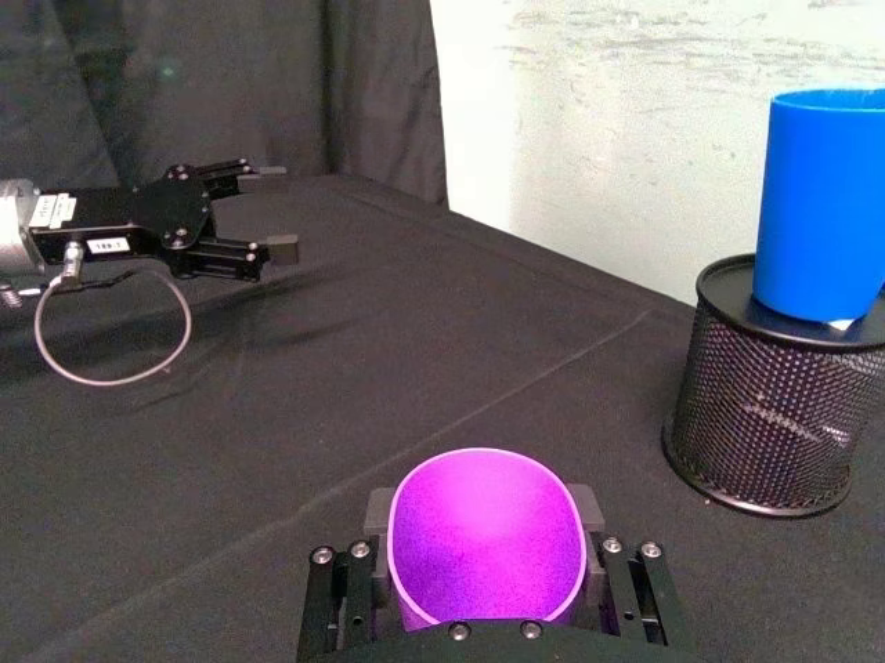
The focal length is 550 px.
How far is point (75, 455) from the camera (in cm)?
32.0
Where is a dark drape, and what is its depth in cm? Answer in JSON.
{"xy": [120, 89], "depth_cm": 66.5}
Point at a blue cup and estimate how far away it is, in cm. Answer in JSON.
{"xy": [819, 272], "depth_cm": 20.8}
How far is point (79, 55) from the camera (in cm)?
62.7
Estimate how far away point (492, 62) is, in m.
0.922
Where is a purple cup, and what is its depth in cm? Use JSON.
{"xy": [487, 544], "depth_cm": 16.9}
